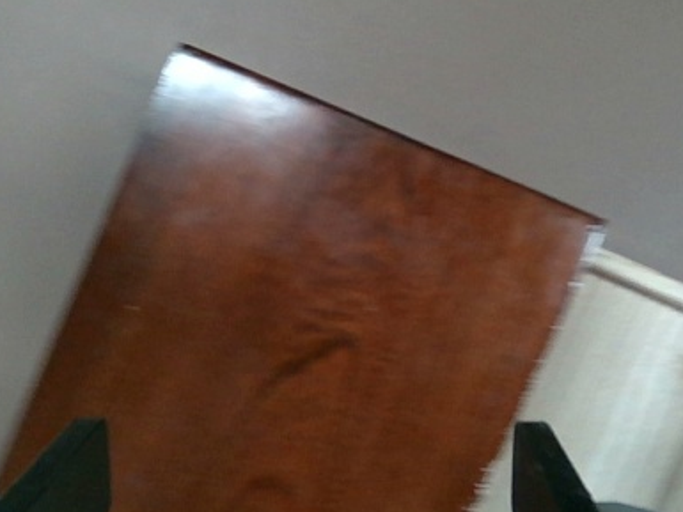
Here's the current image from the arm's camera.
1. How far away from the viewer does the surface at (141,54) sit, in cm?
61.5 centimeters
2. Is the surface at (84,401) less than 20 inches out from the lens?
Yes
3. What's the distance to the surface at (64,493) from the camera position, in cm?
13.2 centimeters
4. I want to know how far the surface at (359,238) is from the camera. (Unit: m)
0.379 meters
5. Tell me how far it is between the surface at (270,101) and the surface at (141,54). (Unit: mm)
289 millimeters
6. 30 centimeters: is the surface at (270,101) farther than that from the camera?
Yes
